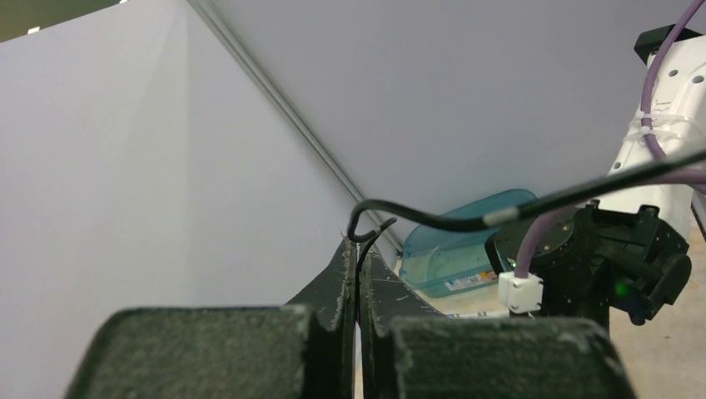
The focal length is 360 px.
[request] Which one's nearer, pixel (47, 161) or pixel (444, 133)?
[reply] Pixel (47, 161)
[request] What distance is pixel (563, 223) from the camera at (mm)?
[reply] Roughly 273mm
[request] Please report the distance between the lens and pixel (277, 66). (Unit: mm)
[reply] Roughly 920mm
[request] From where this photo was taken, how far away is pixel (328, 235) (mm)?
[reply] Roughly 983mm
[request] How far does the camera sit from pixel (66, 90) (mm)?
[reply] Roughly 616mm
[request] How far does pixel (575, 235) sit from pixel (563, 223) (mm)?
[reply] Roughly 13mm
